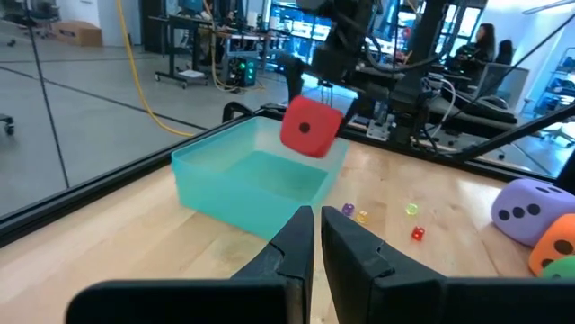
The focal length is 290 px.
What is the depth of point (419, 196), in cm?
52.1
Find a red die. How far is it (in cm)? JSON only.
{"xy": [418, 232], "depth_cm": 39.5}
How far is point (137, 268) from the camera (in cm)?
27.8
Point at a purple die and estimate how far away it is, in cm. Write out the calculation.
Location: (532, 202)
Edge pixels: (506, 233), (553, 186)
Apparent size = √((553 − 506)² + (233 − 186)²) = 66 px
Actual size ≈ 9.5 cm
Distance from the camera = focal length × actual size ÷ apparent size = 290 × 9.5 ÷ 66 = 41.7 cm
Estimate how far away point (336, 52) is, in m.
0.39
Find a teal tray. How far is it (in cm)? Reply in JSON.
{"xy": [225, 160], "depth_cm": 47.7}
